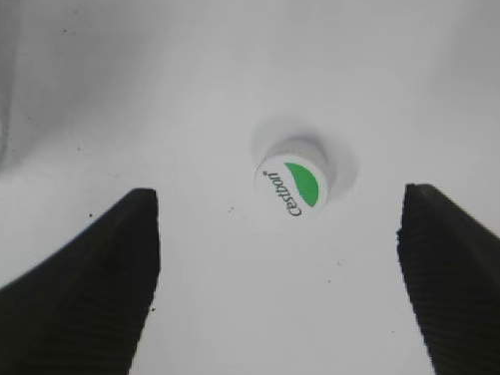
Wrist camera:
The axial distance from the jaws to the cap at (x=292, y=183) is 8 centimeters.
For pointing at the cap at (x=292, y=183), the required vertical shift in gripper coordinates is down.
